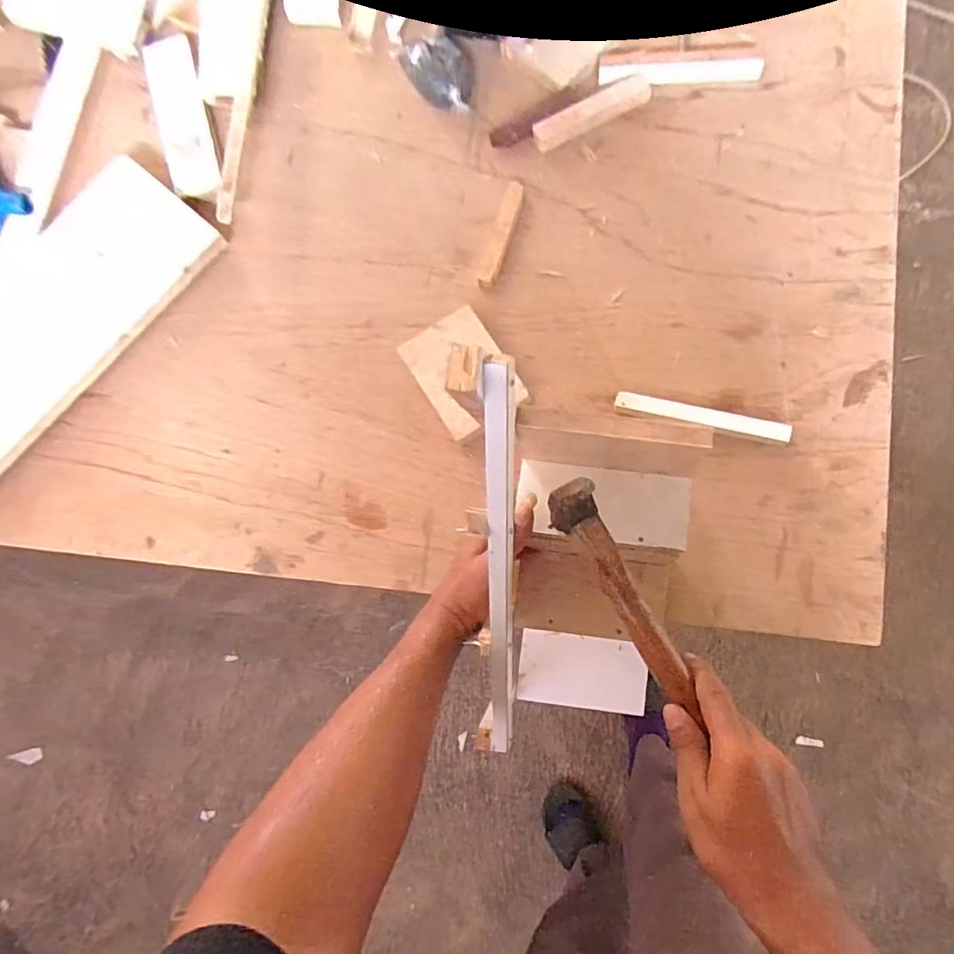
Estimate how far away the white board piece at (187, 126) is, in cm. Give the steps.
Edges: (160, 38), (202, 199)
True size ≈ 19.5 cm
Size in pixels = √((202 - 160)² + (199 - 38)²) = 166 px
Focal length ≈ 560 px
Distance = focal length · true size / size in pixels = 560 · 19.5 / 166 = 65.8 cm
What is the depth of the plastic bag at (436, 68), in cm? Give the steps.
Edges: (400, 66), (474, 66)
True size ≈ 8.5 cm
Size in pixels = 474 - 400 = 74 px
Distance = focal length · true size / size in pixels = 560 · 8.5 / 74 = 64.3 cm
